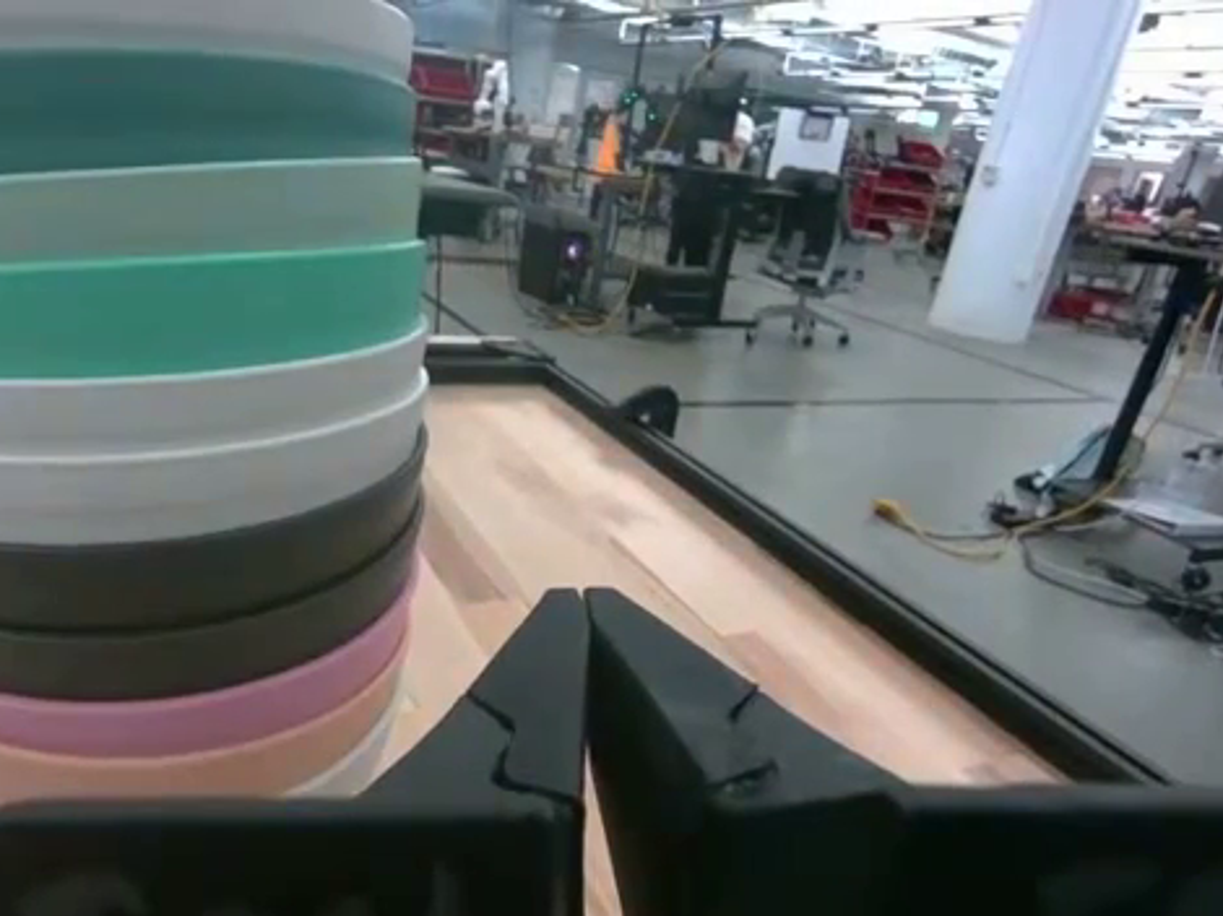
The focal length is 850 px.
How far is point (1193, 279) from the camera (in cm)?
260.4
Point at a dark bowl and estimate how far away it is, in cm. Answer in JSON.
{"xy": [162, 584], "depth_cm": 18.5}
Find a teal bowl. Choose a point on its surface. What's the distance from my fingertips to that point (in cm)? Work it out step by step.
Where the fingertips would meet: at (579, 617), depth ≈ 10.9 cm
Teal bowl: at (214, 310), depth ≈ 16.8 cm
Forward = object depth - fingertip depth = 16.8 - 10.9 = 5.9 cm
Right of the fingertips ≈ -6.7 cm
Down from the fingertips ≈ -5.1 cm
Straight-line distance = √(forward² + right² + down²) = √(5.9² + (-6.7)² + (-5.1)²) = 10.3 cm
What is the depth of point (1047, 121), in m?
4.280
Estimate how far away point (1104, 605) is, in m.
2.462
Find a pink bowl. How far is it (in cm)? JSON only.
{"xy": [230, 716], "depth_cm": 20.6}
